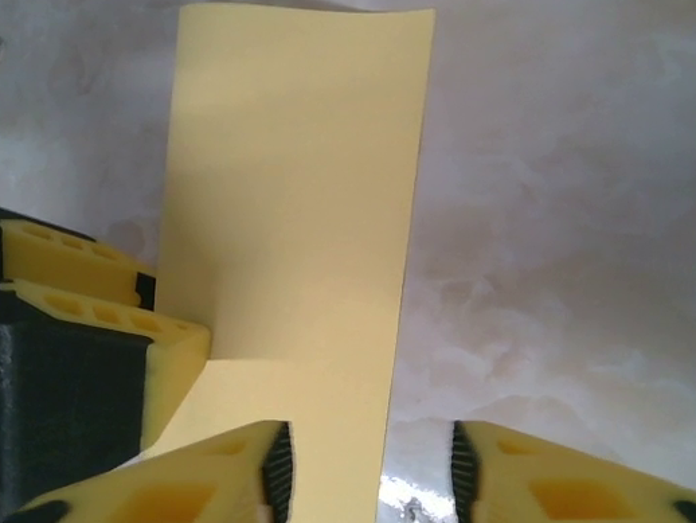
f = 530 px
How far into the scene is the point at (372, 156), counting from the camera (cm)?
Roughly 16 cm from the viewpoint.
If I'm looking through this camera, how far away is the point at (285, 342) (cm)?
The depth is 18 cm.
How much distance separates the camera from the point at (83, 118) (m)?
Around 0.24 m.
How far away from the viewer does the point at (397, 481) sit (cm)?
Depth: 16 cm.
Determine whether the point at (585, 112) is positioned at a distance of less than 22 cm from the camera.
yep
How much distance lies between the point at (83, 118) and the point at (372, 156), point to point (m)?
Just about 0.15 m.
